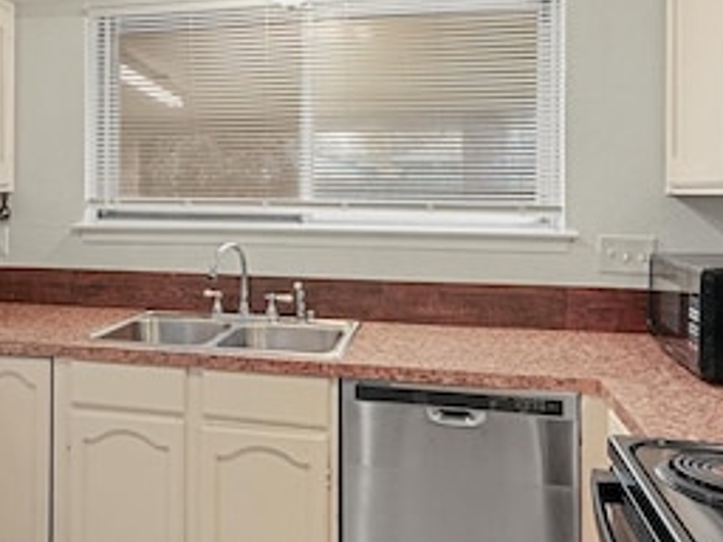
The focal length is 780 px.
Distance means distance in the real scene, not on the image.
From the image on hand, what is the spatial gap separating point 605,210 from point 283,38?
1.27m

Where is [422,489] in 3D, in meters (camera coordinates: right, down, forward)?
(0.14, 0.57, 2.17)

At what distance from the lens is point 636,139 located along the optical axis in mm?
2656

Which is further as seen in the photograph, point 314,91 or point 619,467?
point 314,91

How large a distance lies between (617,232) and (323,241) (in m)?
0.98

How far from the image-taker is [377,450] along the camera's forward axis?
218 centimetres

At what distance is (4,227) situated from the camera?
2971 mm

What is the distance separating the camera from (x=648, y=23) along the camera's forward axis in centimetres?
261

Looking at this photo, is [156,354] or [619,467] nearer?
[619,467]

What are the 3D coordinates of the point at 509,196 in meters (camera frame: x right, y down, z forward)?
(0.50, -0.27, 2.77)

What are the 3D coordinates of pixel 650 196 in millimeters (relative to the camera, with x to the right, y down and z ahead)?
(920, -258, 2667)

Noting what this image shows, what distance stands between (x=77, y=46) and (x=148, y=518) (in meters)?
1.77

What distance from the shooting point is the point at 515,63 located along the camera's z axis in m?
2.72

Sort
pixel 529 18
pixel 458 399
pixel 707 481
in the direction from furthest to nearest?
pixel 529 18
pixel 458 399
pixel 707 481

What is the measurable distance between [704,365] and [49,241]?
2.27 meters

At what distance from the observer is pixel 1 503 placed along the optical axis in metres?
2.36

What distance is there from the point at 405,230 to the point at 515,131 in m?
0.51

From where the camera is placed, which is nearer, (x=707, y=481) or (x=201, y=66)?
(x=707, y=481)

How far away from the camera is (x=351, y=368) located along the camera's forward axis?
7.05ft

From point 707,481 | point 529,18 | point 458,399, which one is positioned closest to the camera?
point 707,481

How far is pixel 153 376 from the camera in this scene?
2236mm

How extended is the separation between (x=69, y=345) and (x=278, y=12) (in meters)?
1.42

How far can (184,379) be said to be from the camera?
2225mm
